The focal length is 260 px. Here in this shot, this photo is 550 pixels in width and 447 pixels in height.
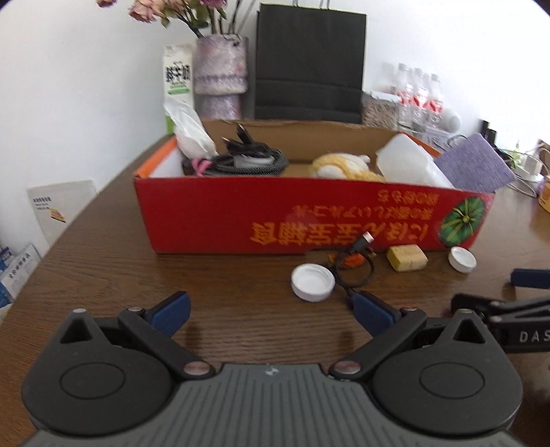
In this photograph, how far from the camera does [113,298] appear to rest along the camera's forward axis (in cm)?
16.4

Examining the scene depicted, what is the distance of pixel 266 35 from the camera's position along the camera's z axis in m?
0.458

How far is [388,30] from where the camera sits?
1.675ft

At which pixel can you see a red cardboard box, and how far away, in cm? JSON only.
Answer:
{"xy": [241, 213], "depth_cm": 18.3}

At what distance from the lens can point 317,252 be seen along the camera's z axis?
21.3 cm

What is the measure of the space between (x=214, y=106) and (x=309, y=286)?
52.5 centimetres

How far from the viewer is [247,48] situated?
49.6 cm

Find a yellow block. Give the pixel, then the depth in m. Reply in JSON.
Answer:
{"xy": [406, 258], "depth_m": 0.195}

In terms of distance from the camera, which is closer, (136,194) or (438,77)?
(136,194)

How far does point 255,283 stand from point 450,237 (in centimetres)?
19.2

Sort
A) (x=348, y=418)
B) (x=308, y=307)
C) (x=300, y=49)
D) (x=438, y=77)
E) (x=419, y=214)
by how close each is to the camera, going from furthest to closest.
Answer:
(x=438, y=77)
(x=300, y=49)
(x=419, y=214)
(x=308, y=307)
(x=348, y=418)

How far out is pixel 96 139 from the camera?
64.9 cm

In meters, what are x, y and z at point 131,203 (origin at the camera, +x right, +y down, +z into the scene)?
(-0.174, -0.032, 0.282)

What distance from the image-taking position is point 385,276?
0.194m

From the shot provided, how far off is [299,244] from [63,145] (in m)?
0.922

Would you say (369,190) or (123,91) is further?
(123,91)

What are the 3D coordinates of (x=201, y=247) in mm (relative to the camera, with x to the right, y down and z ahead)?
(-58, 14, 202)

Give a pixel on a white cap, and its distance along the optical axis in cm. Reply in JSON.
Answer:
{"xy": [312, 283], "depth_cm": 17.6}

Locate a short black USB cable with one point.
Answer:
(358, 265)

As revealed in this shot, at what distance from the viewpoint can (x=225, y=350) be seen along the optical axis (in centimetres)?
14.0

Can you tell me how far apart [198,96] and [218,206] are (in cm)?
49.5
